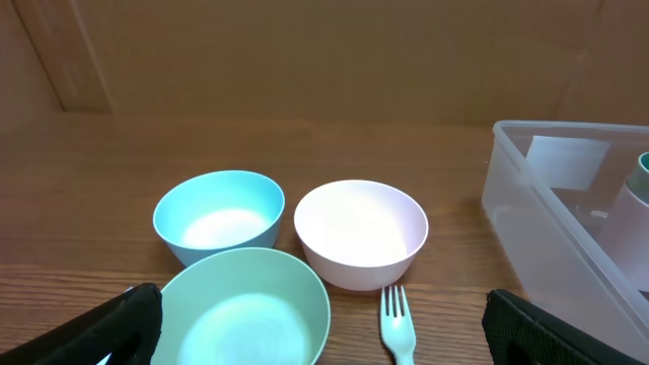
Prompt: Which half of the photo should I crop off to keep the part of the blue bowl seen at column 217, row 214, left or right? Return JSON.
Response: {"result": "right"}

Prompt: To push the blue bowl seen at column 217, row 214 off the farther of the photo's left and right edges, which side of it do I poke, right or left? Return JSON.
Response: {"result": "left"}

